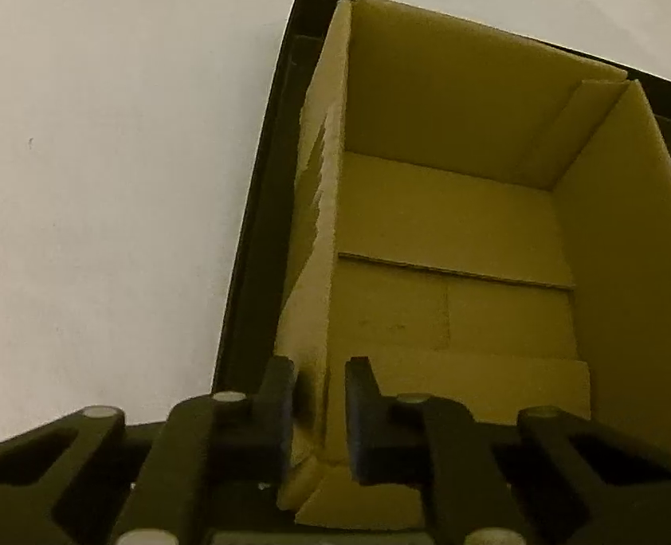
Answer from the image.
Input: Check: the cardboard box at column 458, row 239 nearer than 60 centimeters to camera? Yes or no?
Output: yes
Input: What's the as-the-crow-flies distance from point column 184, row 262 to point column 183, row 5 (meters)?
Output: Looks like 0.21 meters.
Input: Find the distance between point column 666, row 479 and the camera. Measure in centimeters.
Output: The depth is 7 centimeters.
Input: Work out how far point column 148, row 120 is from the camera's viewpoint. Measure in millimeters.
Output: About 323 millimeters.
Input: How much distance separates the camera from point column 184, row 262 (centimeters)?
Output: I'd estimate 28 centimeters.
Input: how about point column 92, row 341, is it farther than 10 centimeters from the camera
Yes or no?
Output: yes
